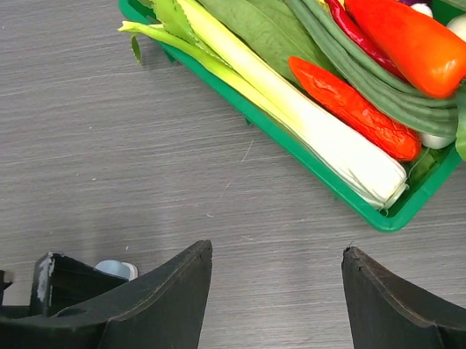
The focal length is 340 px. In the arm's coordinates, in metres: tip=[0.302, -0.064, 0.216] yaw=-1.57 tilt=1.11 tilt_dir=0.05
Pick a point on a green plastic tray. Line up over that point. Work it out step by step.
Green plastic tray: pixel (392, 219)
Spot straight below the gripper: (299, 275)
Offset right in the image ≈ 0.081 m
Offset up in the image ≈ 0.043 m
Image right, in the arm's axes = (cos(yaw), sin(yaw)) = (cos(-1.57), sin(-1.57)) = (0.001, -1.000)
Image up, in the arm's axes = (-sin(yaw), cos(yaw)) = (1.000, 0.001)
Move = offset right * image right + offset up * image up = 0.081 * (0.001, -1.000) + 0.043 * (1.000, 0.001) = (0.043, -0.081) m
New position = tip + move = (0.302, -0.064) + (0.043, -0.081) = (0.345, -0.145) m
Length of the move = sqrt(0.043^2 + (-0.081)^2) = 0.092 m
Already lined up (within 0.02 m)? 0.092 >= 0.02, so no
